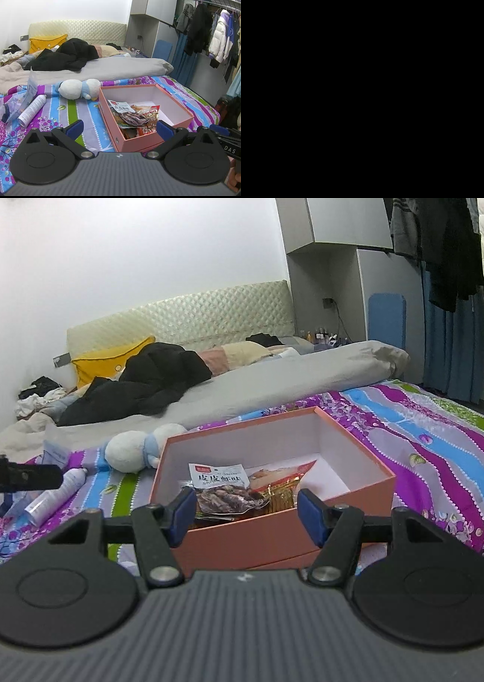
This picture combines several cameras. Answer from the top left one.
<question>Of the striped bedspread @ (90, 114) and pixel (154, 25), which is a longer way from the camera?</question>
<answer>pixel (154, 25)</answer>
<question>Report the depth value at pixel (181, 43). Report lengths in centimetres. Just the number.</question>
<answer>207.8</answer>
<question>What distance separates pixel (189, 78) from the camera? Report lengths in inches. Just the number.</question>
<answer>84.6</answer>
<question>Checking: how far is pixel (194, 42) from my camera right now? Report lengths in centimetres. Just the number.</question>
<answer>116.7</answer>
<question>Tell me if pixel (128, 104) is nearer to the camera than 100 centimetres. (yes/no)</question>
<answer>yes</answer>
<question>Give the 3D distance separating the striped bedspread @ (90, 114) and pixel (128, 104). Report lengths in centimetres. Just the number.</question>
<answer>21.7</answer>
